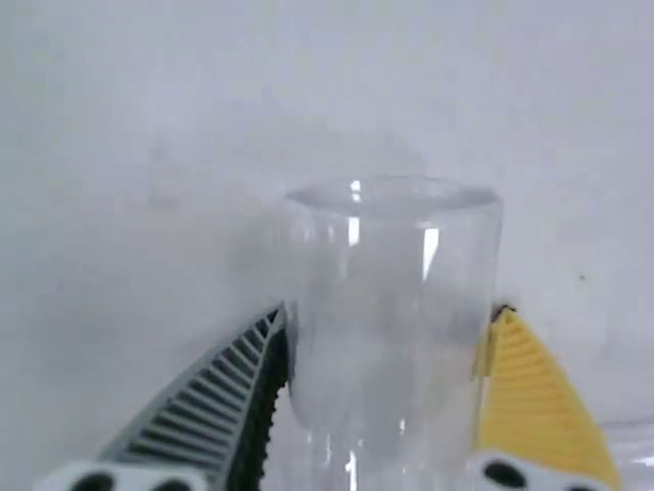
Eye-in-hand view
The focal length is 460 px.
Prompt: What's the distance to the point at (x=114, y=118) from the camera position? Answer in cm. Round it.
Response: Around 14 centimeters.

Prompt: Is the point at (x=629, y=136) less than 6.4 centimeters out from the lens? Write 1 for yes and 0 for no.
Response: 0

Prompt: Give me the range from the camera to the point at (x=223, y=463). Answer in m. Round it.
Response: I'd estimate 0.08 meters.

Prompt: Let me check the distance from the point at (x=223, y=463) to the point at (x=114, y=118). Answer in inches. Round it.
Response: Around 4 inches, point to point.

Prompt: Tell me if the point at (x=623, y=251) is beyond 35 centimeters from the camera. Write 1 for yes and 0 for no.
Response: 0

